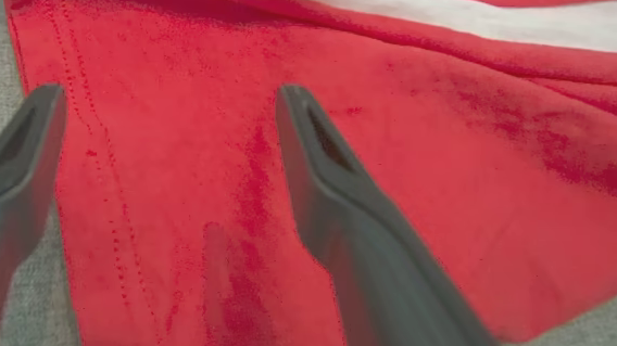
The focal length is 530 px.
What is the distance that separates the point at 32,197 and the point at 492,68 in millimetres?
172

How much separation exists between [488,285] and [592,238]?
0.159 ft

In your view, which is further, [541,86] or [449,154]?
[541,86]

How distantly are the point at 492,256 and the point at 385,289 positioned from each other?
0.405ft

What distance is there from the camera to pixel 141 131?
0.158 meters

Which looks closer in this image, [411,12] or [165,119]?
[165,119]

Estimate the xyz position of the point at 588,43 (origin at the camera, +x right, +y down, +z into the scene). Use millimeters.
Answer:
(106, -51, 233)

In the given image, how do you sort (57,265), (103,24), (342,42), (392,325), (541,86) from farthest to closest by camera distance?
(541,86) > (342,42) > (103,24) > (57,265) > (392,325)

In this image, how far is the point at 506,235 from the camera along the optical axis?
19.4 cm

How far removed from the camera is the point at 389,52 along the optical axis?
193 mm

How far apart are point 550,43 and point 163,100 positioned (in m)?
0.150

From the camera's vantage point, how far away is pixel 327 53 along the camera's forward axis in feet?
0.614

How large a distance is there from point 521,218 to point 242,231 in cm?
9.4

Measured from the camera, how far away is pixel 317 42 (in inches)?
7.39

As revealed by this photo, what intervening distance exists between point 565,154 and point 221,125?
0.121 m

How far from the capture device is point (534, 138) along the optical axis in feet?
0.688

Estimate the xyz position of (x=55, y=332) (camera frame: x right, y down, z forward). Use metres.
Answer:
(-0.066, 0.044, 0.138)

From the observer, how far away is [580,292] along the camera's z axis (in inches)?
7.97

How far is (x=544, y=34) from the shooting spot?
0.225 m

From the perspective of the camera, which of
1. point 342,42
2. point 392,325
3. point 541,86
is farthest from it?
point 541,86

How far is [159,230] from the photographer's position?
0.149m

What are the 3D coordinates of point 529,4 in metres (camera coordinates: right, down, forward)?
(0.089, -0.070, 0.240)

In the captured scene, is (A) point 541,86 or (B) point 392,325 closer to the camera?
(B) point 392,325
